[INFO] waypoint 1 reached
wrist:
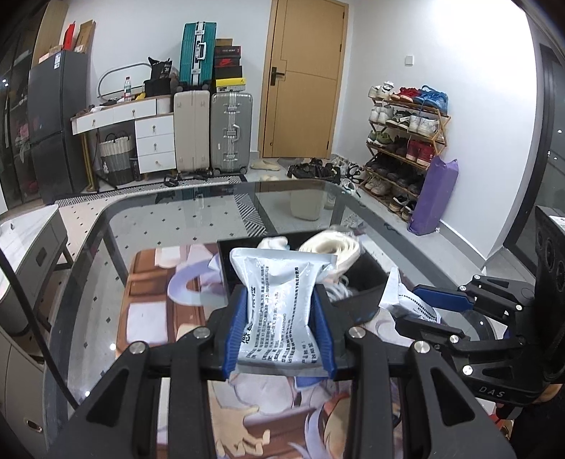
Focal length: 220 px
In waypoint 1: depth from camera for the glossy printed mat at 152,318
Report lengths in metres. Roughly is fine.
0.2
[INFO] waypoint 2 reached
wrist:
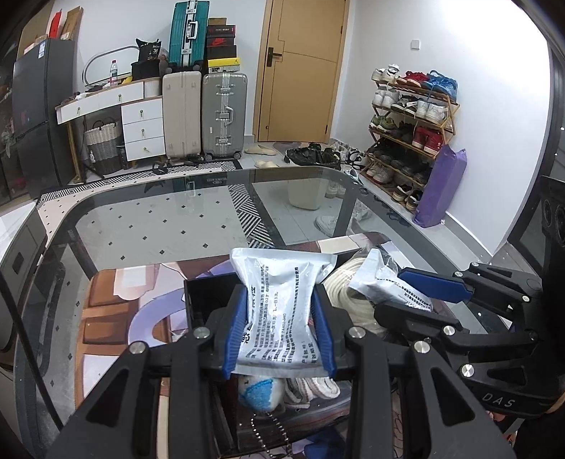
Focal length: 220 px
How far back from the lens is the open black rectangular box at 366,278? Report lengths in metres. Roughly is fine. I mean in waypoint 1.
0.3
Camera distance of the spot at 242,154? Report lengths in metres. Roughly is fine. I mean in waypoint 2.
1.9
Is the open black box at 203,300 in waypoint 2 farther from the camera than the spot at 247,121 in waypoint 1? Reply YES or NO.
NO
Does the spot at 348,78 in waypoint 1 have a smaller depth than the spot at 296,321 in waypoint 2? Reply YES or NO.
NO
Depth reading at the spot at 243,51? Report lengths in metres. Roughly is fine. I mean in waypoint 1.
1.6
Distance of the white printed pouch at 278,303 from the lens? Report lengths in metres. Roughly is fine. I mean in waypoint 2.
0.1
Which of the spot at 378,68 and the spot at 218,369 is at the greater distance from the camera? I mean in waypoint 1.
spot at 378,68
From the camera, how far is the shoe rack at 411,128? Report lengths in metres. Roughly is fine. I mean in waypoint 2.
1.3
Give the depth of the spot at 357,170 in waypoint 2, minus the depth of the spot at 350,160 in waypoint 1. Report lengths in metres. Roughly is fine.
-0.5
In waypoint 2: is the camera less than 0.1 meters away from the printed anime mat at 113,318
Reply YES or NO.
NO
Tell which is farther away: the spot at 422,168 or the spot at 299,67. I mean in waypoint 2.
spot at 299,67
